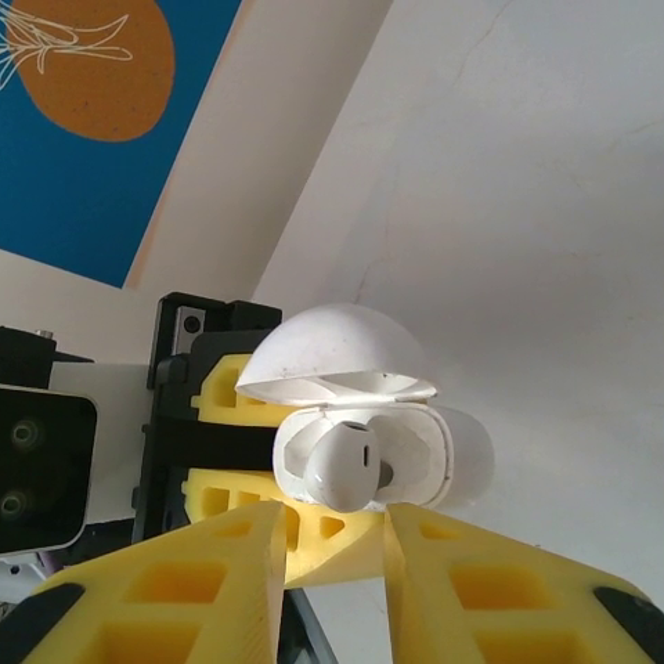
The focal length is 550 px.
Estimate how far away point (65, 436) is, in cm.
14.7
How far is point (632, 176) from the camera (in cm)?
28.9
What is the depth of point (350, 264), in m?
0.489
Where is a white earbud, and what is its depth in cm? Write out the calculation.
Pixel: (345, 476)
Edge pixels: (315, 499), (377, 438)
Span in pixels = √((377 - 315)² + (499 - 438)²) = 87 px
Physical span ≈ 1.6 cm
Distance = focal length · physical span / span in pixels = 550 · 1.6 / 87 = 10.1 cm
